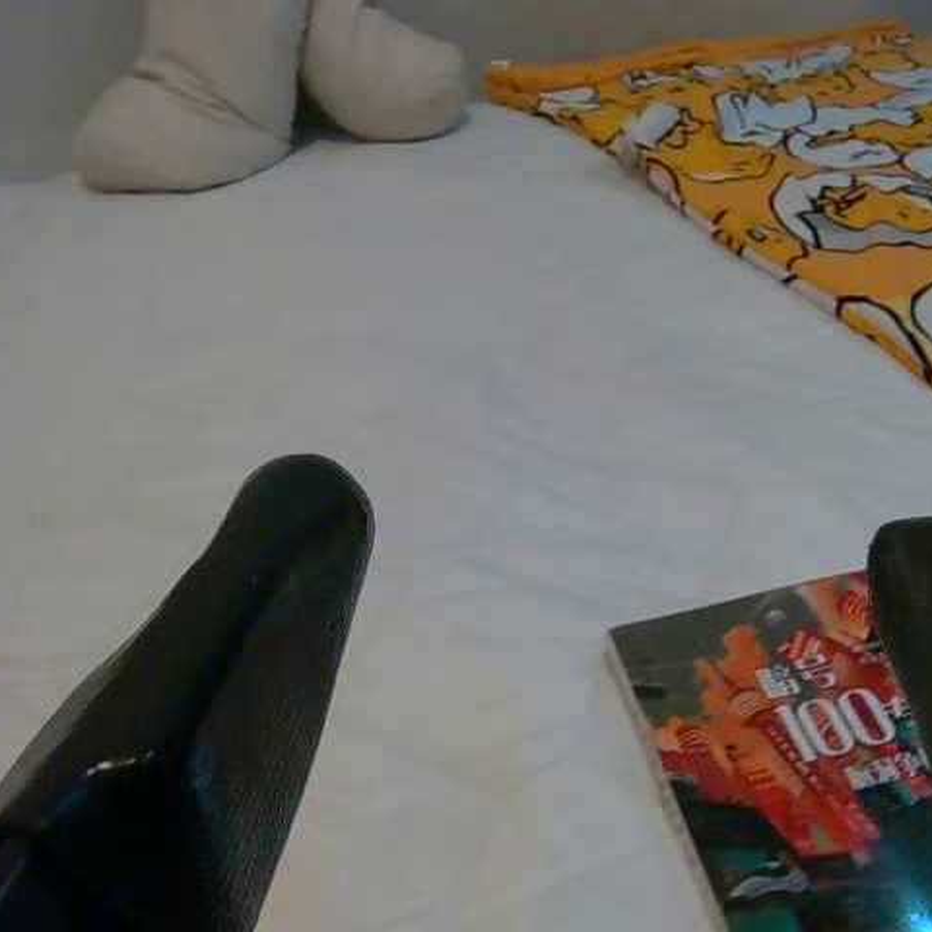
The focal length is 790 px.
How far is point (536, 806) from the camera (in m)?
0.306
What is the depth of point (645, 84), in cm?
109.4
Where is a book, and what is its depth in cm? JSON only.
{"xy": [802, 746], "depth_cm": 31.4}
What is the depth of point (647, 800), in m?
0.304
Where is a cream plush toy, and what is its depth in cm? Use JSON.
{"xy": [268, 88], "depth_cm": 92.2}
